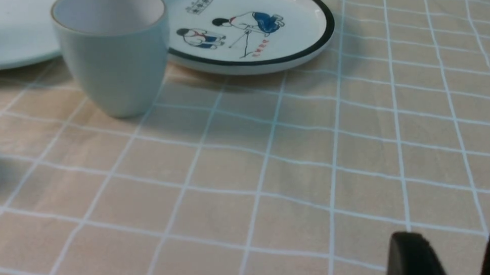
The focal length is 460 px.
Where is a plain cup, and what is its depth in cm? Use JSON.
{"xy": [111, 19], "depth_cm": 33.4}
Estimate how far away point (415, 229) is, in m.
0.29
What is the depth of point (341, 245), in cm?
27.2
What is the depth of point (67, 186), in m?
0.29
